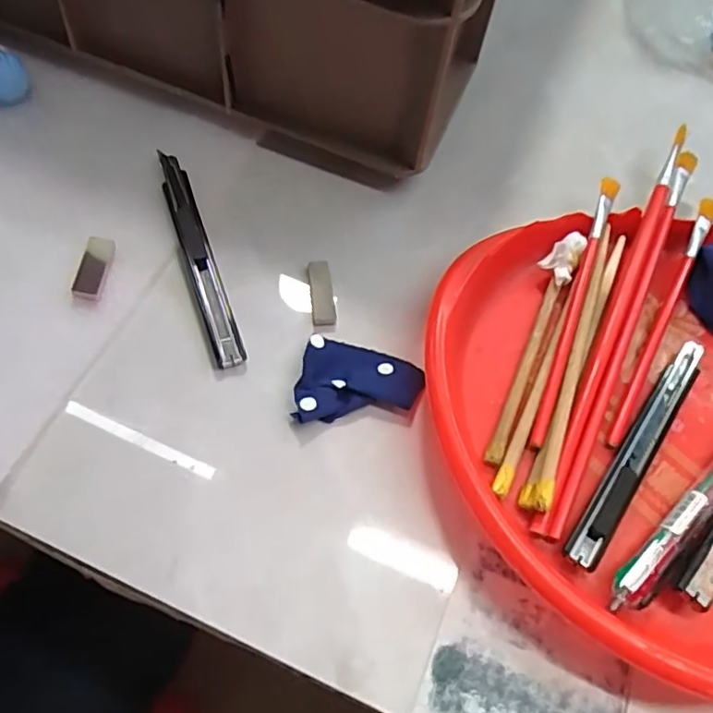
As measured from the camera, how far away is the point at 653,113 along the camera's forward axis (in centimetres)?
44.0

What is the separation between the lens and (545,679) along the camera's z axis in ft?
0.820

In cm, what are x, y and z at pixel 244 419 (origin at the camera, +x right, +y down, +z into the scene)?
(-5.4, 3.1, 29.4)

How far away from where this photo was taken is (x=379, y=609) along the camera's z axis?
0.842 ft

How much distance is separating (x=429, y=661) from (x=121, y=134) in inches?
13.27

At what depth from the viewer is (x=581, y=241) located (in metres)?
0.334

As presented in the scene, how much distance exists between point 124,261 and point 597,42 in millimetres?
389

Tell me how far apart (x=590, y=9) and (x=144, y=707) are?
608 millimetres

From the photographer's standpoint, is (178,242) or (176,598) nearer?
(176,598)

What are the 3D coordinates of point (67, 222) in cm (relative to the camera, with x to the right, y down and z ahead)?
(-15.8, -7.3, 33.1)

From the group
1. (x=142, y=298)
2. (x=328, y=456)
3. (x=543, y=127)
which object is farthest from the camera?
(x=543, y=127)

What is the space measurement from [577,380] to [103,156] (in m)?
0.297

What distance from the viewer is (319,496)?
0.911 ft

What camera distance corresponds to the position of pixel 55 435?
27.4cm

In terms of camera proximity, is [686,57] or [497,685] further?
[686,57]

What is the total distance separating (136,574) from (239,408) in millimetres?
86

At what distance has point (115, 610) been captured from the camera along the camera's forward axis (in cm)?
43.1

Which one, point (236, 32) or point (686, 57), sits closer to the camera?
point (236, 32)

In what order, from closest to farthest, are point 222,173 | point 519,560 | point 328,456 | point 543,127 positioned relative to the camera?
1. point 519,560
2. point 328,456
3. point 222,173
4. point 543,127

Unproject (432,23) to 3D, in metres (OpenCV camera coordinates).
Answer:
(0.034, -0.148, 0.270)

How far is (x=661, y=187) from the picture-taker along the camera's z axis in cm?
35.5

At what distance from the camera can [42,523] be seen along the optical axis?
260 mm

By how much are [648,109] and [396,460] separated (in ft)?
1.102
